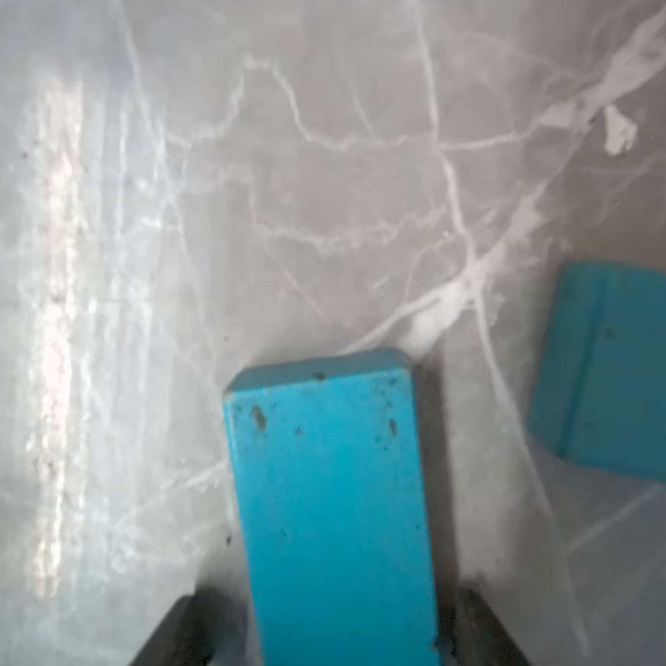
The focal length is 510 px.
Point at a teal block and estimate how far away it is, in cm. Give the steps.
Position in the image: (320, 419)
Endpoints: (252, 592), (432, 572)
Size in the image = sqrt((432 - 252)^2 + (592 - 572)^2) = 181 px
True size: about 2.9 cm
Depth = focal length * true size / size in the image = 510 * 2.9 / 181 = 8.2 cm
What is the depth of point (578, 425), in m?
0.08
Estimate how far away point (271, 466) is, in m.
0.08
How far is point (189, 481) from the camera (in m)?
0.09
